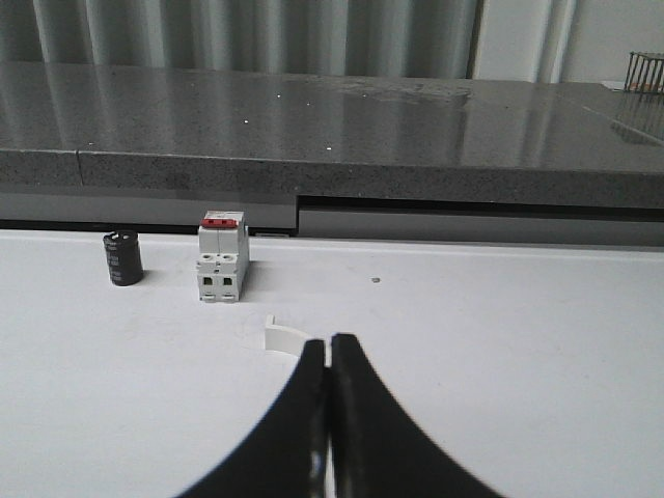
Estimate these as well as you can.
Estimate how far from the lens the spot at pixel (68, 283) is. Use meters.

About 0.490 meters from the camera.

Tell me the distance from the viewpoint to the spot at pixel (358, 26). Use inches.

That's 41.1 inches.

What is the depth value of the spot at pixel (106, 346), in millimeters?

It's roughly 409 millimeters from the lens.

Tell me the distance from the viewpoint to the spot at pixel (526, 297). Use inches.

19.5 inches from the camera.

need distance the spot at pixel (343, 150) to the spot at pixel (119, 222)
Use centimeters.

Roughly 27.2 centimeters in a straight line.

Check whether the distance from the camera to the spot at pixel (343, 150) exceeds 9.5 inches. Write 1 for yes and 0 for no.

1

